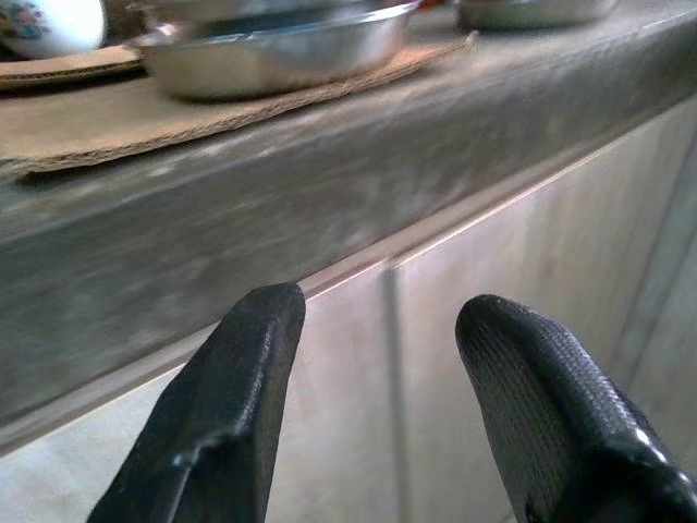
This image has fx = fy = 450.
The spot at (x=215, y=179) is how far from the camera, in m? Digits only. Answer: 0.195
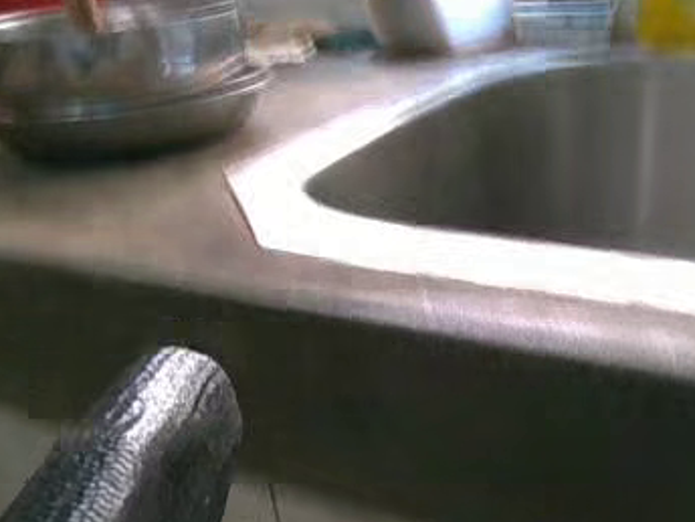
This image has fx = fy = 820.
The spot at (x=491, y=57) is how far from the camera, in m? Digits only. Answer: 0.645
